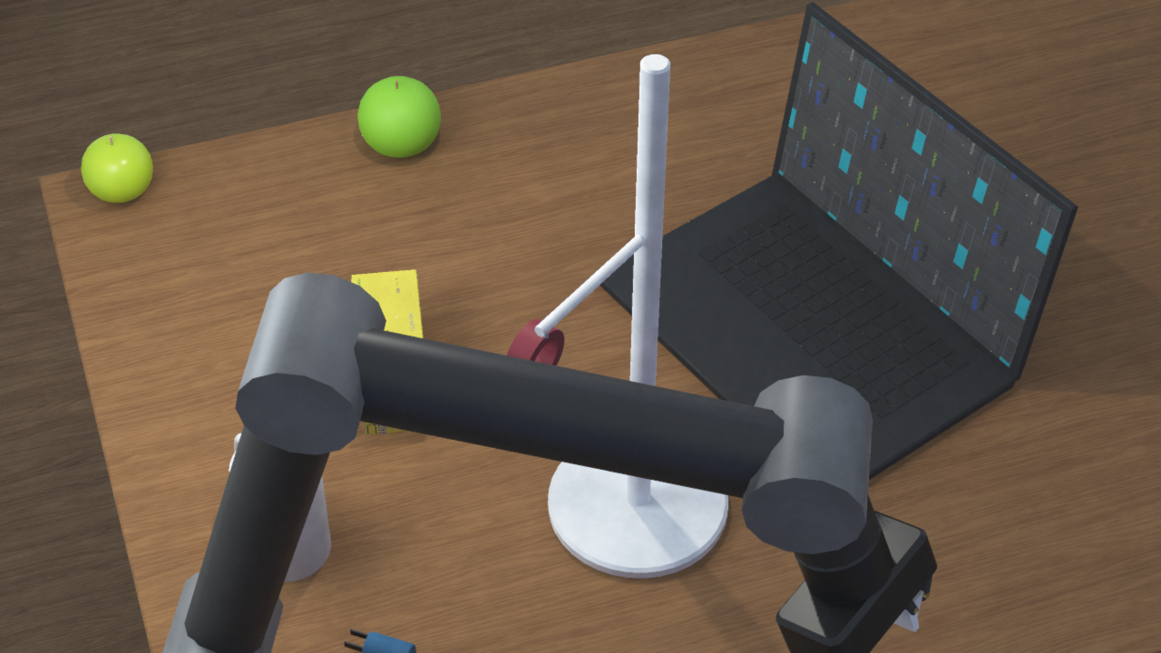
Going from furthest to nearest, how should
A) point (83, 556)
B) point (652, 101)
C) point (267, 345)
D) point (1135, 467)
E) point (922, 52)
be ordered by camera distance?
point (83, 556) → point (922, 52) → point (1135, 467) → point (652, 101) → point (267, 345)

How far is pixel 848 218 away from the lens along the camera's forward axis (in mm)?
2124

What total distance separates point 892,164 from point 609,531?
44.9 cm

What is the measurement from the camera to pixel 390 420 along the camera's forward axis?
1.401 metres

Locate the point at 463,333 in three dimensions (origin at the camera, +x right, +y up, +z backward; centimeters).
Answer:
(-11.1, -0.6, -206.7)

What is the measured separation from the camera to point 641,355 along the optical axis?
1763mm

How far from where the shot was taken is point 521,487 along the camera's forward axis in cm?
194.4

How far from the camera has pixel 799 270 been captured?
82.93 inches

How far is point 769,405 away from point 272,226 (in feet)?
2.798

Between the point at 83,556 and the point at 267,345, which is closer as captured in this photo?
the point at 267,345

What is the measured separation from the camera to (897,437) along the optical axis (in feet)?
6.459

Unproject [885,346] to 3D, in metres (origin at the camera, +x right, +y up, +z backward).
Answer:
(0.286, -0.019, -2.041)

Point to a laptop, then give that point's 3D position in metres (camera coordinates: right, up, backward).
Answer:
(866, 254), at (0.279, 0.070, -2.123)

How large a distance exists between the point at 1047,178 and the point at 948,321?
246mm

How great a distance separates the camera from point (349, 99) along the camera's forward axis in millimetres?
3553

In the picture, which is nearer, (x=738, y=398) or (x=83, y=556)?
(x=738, y=398)

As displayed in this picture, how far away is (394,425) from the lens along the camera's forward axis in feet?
4.616

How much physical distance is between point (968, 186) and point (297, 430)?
80.3cm
